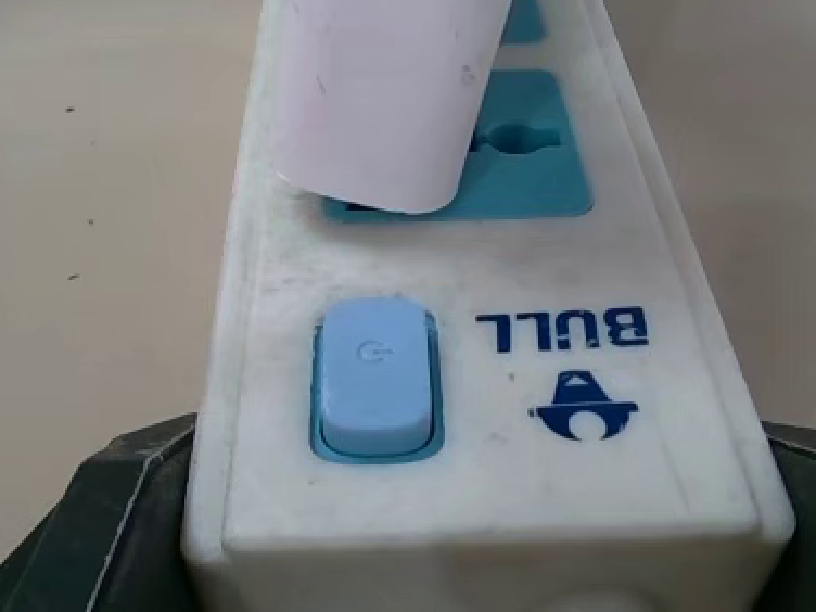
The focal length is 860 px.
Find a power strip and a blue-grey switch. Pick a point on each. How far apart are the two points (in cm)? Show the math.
Power strip: pixel (482, 448), depth ~ 7.9 cm
Blue-grey switch: pixel (376, 350), depth ~ 8.3 cm
Gap in the image plane ~ 1.3 cm
Depth gap = 8.3 - 7.9 = 0.4 cm
Total distance = sqrt(gap in the image plane**2 + depth gap**2) = sqrt(1.3**2 + 0.4**2) = 1.4 cm
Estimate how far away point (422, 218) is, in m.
0.097
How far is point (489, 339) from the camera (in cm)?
8.7
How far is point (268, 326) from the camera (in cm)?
8.8
